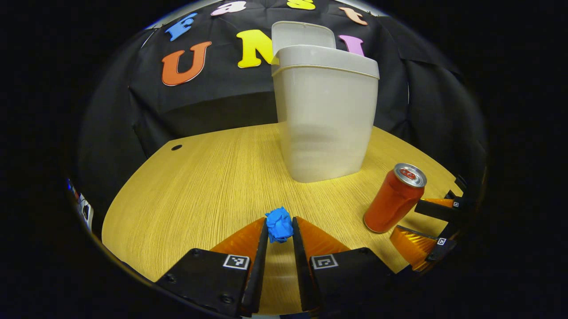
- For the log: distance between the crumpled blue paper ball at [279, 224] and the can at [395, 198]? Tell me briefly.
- Approximately 0.131 m.
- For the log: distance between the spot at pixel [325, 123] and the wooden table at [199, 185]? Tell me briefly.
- Approximately 0.278 m.
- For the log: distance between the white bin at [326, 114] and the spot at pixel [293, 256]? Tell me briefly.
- Approximately 0.222 m.
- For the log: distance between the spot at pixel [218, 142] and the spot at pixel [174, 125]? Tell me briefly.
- Approximately 0.350 m.
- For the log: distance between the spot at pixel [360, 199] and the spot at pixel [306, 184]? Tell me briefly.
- Approximately 0.106 m.
